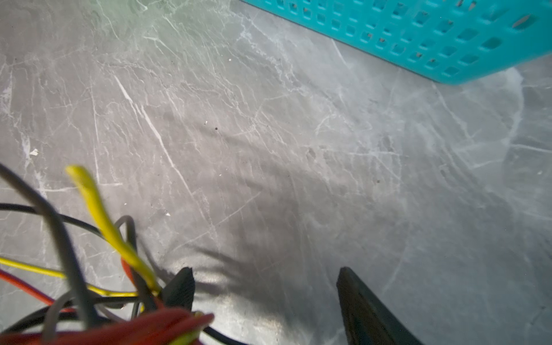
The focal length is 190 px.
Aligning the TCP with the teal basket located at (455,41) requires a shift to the right.
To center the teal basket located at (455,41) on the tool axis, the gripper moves 9 centimeters right and 10 centimeters up.
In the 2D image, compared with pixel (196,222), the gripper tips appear lower.
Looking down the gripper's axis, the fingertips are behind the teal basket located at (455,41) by 5 centimeters.
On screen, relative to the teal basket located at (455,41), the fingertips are lower.
